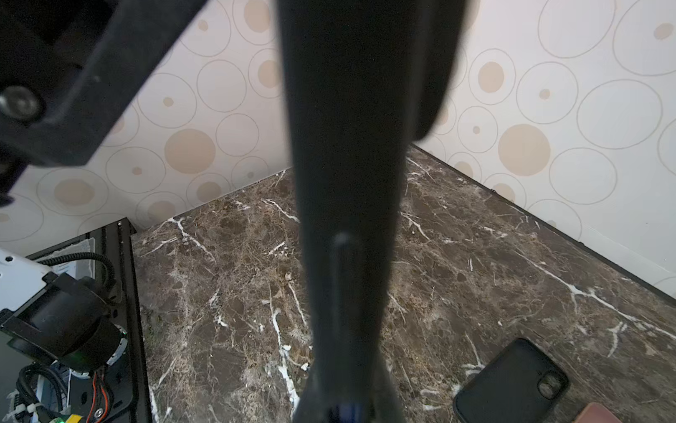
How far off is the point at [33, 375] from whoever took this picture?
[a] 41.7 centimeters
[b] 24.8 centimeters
[a] 41.7 centimeters
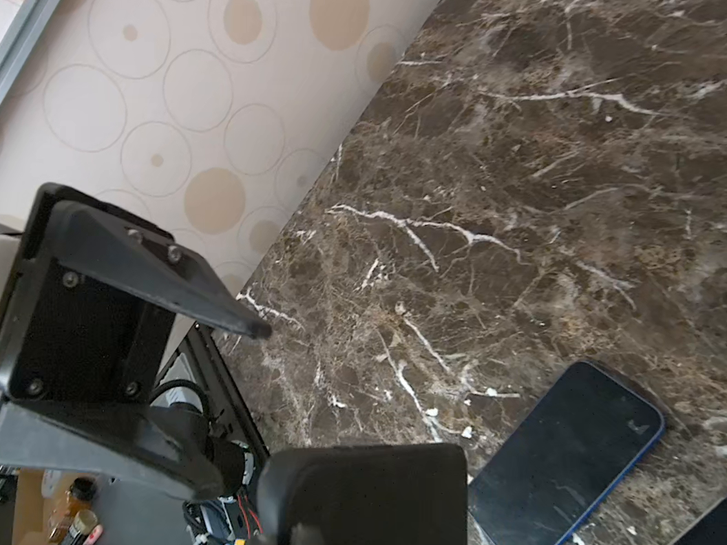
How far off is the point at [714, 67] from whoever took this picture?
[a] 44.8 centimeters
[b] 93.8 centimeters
[a] 44.8 centimeters
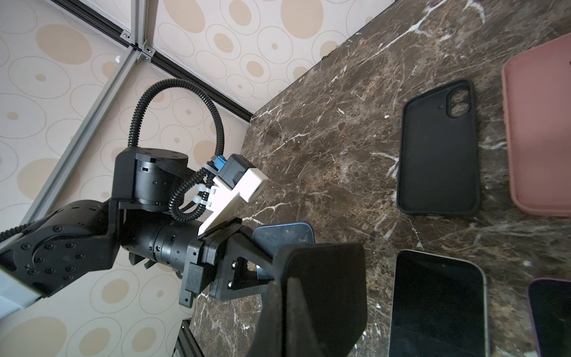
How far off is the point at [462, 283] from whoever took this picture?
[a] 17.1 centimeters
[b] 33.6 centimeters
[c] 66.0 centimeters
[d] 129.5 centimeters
[a] 17.1 centimeters
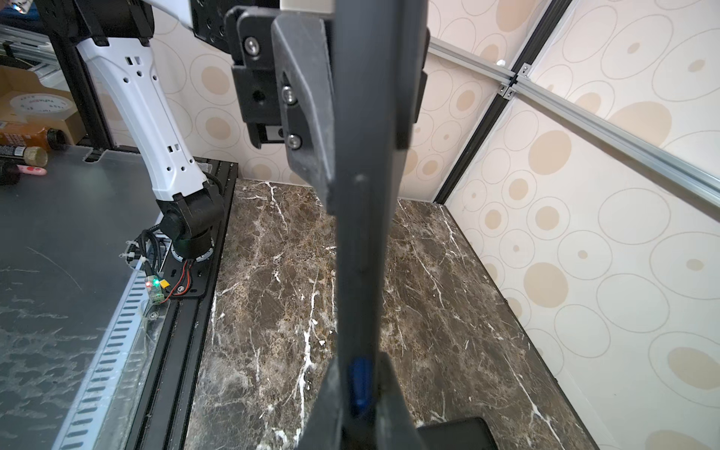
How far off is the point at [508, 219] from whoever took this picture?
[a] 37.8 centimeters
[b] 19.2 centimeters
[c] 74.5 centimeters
[c] 74.5 centimeters
